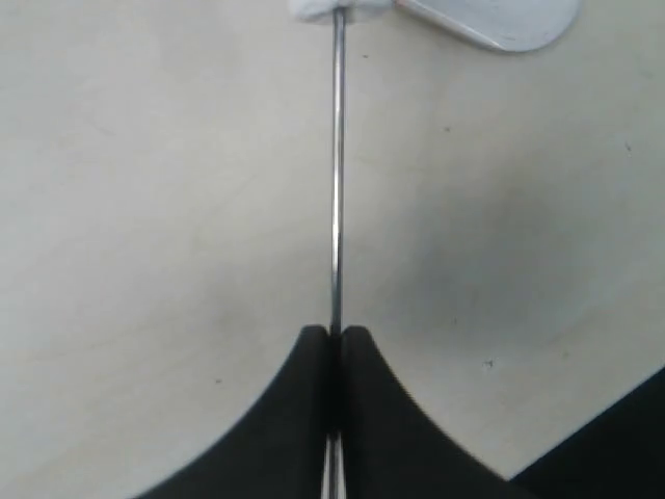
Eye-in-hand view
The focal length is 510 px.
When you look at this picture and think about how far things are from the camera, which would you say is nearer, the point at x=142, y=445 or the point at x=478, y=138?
the point at x=142, y=445
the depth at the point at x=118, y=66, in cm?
15.2 cm
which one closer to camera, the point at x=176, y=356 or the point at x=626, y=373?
the point at x=176, y=356
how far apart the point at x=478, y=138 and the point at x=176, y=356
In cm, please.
13.3 cm
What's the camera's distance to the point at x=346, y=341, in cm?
10.6 cm
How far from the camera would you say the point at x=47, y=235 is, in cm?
14.9 cm
